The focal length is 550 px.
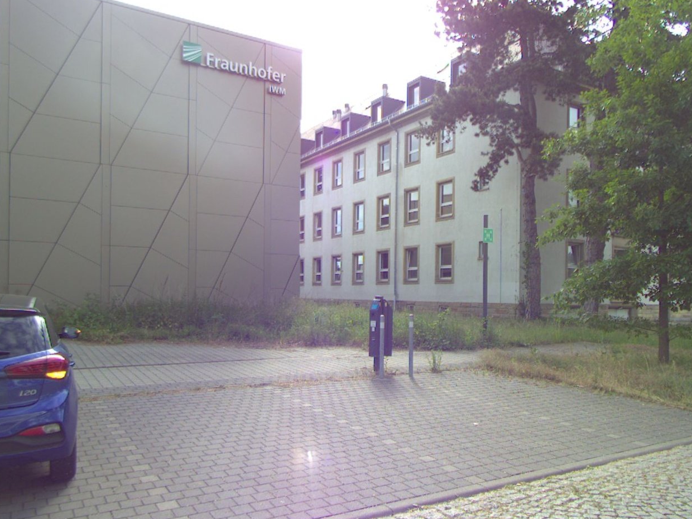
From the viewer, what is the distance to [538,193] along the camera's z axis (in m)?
27.7

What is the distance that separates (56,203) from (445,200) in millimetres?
20905

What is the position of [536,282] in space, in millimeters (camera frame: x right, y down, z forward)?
(7819, 943, 22937)

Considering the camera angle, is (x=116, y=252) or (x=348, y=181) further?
(x=348, y=181)

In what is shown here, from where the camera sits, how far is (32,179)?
15929 millimetres

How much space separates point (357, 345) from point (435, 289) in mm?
18694

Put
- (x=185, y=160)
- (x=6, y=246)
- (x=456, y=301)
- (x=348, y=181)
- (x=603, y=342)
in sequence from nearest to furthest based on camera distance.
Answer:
(x=603, y=342), (x=6, y=246), (x=185, y=160), (x=456, y=301), (x=348, y=181)

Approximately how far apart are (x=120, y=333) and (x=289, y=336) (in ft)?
14.1

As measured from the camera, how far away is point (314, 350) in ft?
41.0

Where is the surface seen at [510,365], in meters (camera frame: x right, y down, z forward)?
(3.20, 1.99, 10.74)

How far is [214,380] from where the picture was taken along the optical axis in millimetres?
8509

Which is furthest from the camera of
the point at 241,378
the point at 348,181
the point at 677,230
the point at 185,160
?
the point at 348,181

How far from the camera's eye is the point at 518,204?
27.0 meters

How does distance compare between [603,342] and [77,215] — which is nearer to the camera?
[603,342]

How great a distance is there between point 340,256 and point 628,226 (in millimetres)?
29935

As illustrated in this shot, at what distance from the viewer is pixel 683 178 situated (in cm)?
1097

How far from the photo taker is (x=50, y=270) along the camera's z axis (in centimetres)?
1605

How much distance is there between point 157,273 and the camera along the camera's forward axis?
58.2 feet

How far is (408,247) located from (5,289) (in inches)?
945

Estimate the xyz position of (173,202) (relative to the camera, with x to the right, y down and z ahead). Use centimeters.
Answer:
(-570, -179, 1808)

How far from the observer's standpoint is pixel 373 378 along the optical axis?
31.1 feet

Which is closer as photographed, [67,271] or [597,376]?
[597,376]

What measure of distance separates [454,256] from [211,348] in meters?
20.3
